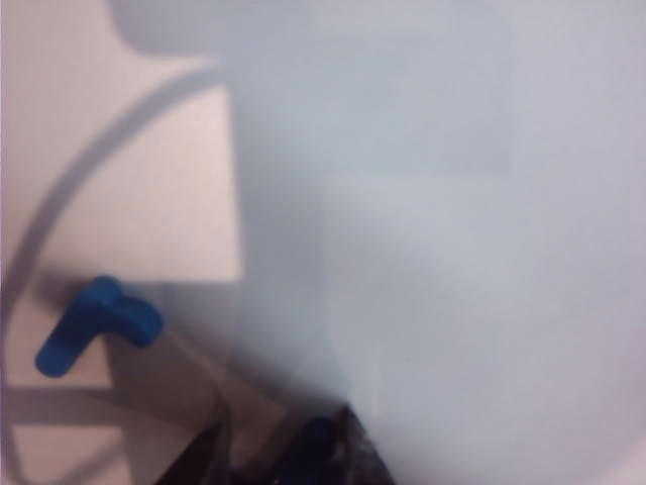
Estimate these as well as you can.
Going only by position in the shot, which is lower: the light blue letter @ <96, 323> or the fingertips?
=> the fingertips
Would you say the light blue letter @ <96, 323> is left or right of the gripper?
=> left
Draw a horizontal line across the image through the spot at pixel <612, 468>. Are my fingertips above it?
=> yes
